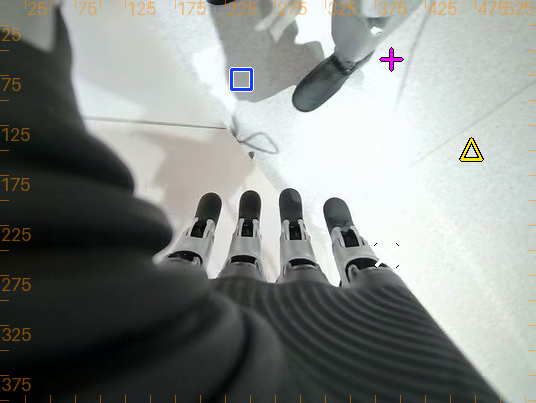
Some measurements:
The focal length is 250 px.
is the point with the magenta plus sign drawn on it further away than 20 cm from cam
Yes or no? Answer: yes
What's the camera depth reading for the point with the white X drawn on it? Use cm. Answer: Around 56.1 cm.
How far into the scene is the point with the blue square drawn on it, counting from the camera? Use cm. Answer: Estimated at 52.9 cm.
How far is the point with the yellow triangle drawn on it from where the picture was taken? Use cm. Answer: 48.5 cm, roughly.
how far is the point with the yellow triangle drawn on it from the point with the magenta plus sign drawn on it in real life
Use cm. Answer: Approximately 23.8 cm.
